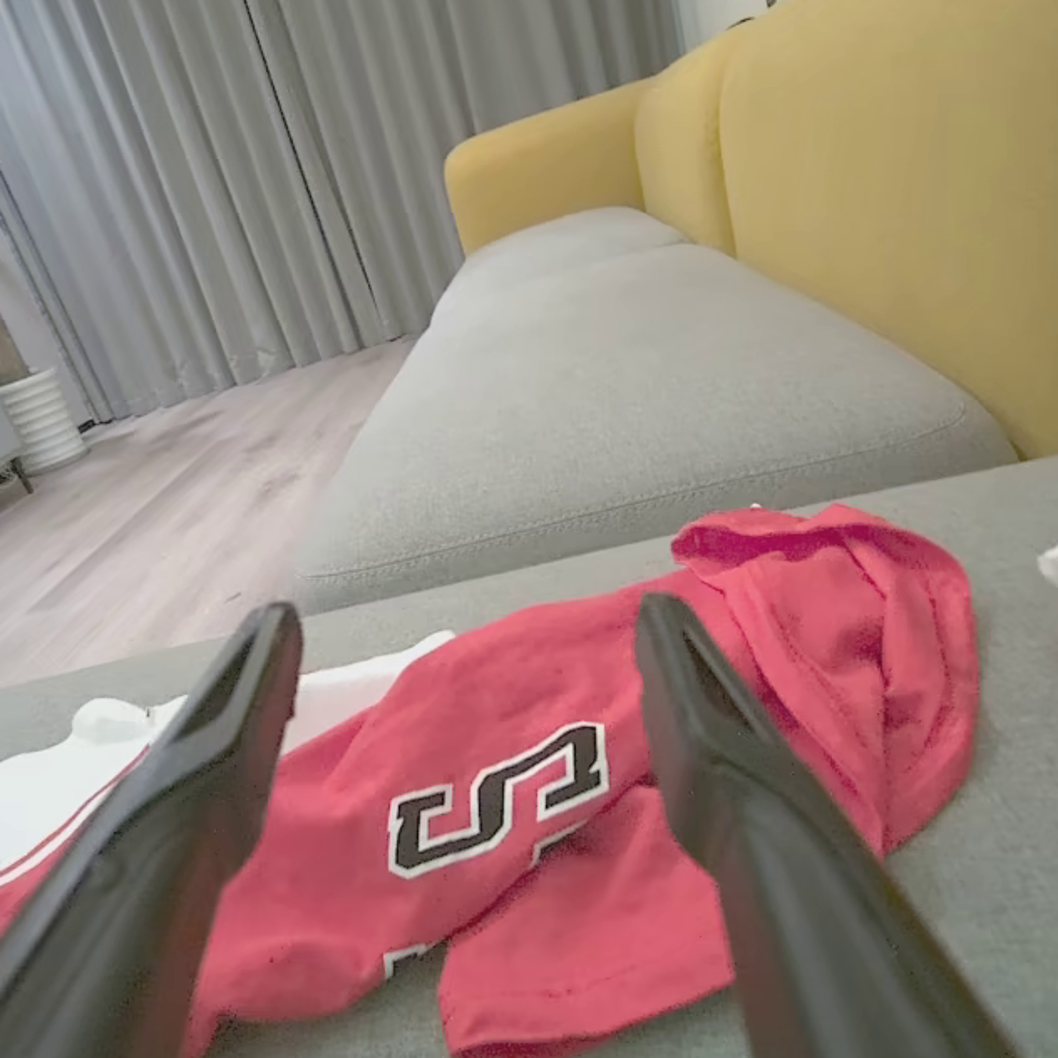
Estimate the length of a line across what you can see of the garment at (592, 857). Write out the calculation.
Real span ≈ 12.1 cm
Endpoints: (482, 629), (667, 1010)
Apparent span = √((667 − 482)² + (1010 − 629)²) = 424 px
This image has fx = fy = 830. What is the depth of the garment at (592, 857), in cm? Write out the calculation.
Depth = focal length × real span ÷ apparent span = 830 × 12.1 ÷ 424 = 23.7 cm
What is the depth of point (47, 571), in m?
2.039
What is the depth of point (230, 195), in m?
3.462
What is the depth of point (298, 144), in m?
3.356
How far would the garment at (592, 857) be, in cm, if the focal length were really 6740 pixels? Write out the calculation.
Depth = focal length × real span ÷ apparent span = 6740 × 12.1 ÷ 424 = 192.3 cm
